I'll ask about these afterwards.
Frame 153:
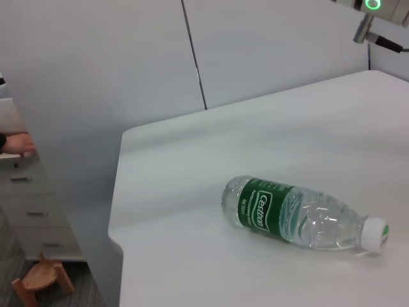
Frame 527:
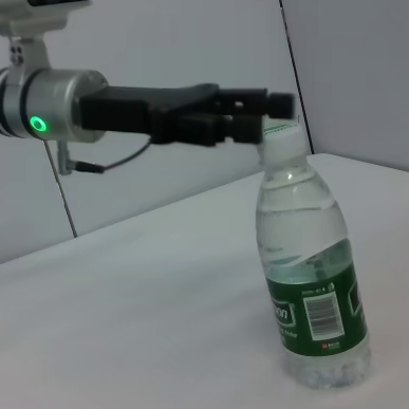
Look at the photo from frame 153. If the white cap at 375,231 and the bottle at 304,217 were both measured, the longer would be the bottle.
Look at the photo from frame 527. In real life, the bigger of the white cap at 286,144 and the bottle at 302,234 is the bottle.
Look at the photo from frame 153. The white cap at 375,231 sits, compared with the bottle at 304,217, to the right in the photo.
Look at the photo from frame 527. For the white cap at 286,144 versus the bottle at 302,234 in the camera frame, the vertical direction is up.
